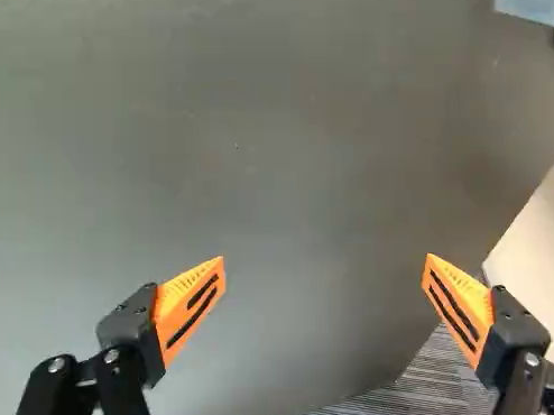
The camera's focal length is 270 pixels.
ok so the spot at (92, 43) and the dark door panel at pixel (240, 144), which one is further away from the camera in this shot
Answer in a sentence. My answer is the dark door panel at pixel (240, 144).
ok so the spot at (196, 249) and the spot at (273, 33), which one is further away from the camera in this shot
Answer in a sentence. My answer is the spot at (196, 249).
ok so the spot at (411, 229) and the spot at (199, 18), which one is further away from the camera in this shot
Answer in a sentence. My answer is the spot at (411, 229).
